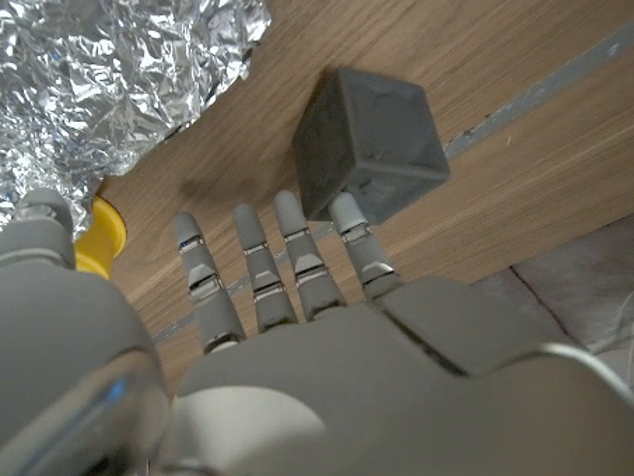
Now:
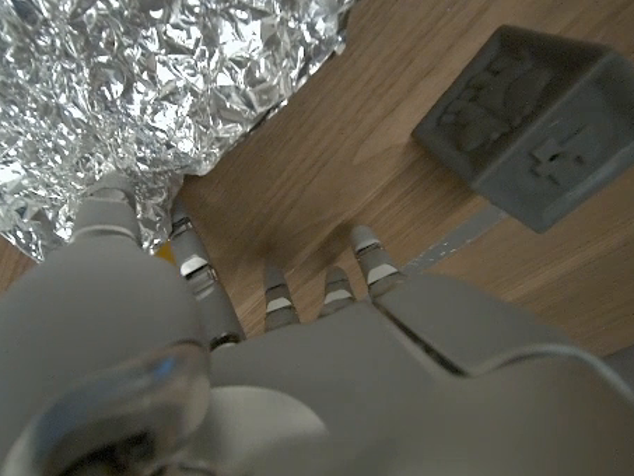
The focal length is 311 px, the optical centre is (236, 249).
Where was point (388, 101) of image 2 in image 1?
[287, 114]
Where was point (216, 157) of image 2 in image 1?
[134, 159]
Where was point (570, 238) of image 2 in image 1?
[418, 219]
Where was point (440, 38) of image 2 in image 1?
[328, 70]
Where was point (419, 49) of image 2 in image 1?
[311, 77]
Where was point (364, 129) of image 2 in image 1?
[268, 134]
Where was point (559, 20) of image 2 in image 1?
[414, 68]
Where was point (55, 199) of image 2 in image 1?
out of view
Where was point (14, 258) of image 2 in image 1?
out of view
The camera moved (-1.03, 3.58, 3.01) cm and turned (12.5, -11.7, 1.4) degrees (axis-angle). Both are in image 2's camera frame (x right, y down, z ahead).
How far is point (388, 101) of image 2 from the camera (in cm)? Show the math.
In image 1: (287, 114)
Lens distortion: small, but non-square pixels can throw off triangulation
Depth by eye ≈ 16.3 cm
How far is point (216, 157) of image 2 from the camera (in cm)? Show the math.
In image 1: (134, 159)
Lens distortion: small, but non-square pixels can throw off triangulation
Depth by eye ≈ 15.1 cm
